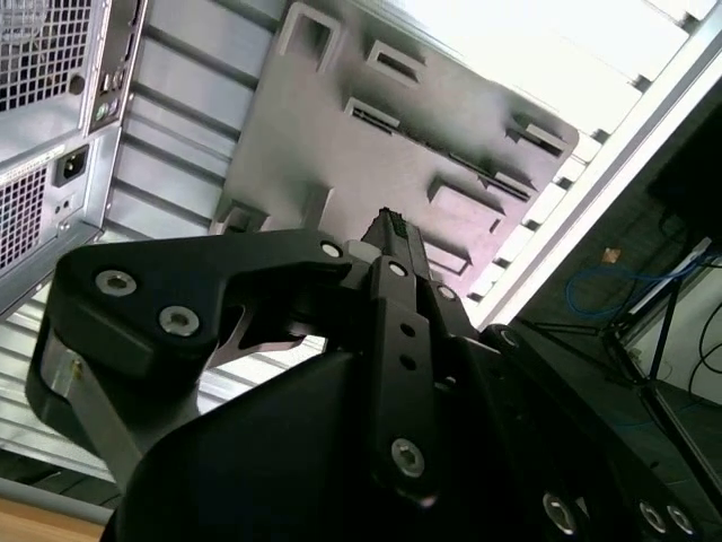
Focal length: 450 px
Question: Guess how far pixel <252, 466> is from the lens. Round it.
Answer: roughly 0.06 m

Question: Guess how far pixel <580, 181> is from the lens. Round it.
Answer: roughly 0.33 m

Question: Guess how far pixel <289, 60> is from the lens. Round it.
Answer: roughly 0.29 m

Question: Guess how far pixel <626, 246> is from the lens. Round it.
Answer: roughly 1.28 m

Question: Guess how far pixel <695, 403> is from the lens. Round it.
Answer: roughly 1.43 m

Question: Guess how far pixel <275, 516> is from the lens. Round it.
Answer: roughly 0.06 m

